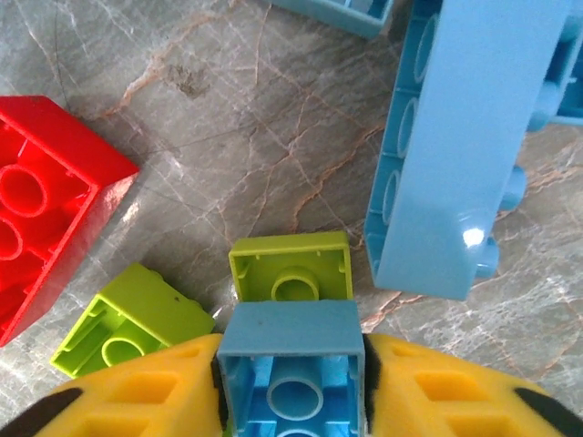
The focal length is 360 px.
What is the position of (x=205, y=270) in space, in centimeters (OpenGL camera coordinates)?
(-2.9, -1.8, -11.3)

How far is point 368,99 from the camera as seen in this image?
9.1cm

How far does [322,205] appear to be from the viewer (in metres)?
0.102

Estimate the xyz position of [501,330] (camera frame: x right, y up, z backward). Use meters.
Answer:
(0.064, -0.036, -0.110)

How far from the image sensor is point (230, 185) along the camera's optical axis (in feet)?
0.337

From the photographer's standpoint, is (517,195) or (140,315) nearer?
(517,195)

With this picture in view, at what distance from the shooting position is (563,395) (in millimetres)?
116

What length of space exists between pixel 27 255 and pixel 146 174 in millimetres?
38

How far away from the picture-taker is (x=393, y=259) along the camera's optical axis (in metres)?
0.071

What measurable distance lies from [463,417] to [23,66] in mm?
132

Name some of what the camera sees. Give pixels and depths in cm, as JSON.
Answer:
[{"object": "red brick", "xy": [46, 201], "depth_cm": 8.5}, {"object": "lime green square plastic brick", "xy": [291, 274], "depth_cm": 9.2}, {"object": "small blue studded plastic brick", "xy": [290, 340], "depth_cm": 7.6}, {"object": "long blue brick", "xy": [465, 137], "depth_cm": 6.1}]

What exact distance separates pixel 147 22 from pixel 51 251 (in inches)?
2.55

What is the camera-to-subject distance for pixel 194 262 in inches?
4.43

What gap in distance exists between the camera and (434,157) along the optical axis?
0.063 m

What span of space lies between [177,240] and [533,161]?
10.3cm

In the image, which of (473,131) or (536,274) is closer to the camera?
(473,131)

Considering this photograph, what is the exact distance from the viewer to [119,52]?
0.307 ft

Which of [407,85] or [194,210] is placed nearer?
[407,85]
